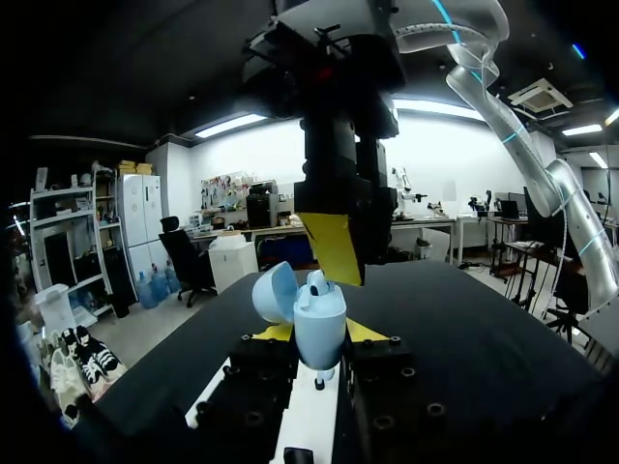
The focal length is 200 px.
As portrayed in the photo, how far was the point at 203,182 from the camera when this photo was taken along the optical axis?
3.191 meters

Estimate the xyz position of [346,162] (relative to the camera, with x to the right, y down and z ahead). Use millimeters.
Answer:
(9, -31, 74)

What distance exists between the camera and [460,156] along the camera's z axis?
256.0 centimetres

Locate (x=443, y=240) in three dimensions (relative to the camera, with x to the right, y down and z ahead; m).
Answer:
(1.647, -0.045, 2.469)

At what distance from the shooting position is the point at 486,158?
2.479m

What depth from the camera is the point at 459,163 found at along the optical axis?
2581 mm

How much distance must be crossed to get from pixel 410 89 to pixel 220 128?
2.987 metres

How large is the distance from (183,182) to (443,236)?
14.551 feet

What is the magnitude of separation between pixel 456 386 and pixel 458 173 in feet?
11.220

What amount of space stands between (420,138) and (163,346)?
3.494 meters

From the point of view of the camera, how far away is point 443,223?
2089 millimetres

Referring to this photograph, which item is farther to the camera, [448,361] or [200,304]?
[200,304]

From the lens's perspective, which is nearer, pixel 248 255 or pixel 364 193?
pixel 364 193

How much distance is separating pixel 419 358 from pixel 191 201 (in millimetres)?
4160

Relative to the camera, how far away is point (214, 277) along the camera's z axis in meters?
2.143

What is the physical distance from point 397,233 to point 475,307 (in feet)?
9.066

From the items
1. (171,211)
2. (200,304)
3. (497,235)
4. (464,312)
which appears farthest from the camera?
(171,211)

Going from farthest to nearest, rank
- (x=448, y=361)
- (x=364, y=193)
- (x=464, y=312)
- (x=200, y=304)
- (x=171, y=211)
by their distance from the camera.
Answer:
(x=171, y=211) > (x=200, y=304) > (x=464, y=312) > (x=448, y=361) > (x=364, y=193)

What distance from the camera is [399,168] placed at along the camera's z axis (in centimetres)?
256.9

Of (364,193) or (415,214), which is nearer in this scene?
(364,193)

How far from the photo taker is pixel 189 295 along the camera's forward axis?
2.330m

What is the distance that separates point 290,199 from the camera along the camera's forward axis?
3.005 meters

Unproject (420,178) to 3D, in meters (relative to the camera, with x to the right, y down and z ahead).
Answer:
(1.450, -0.980, 2.716)
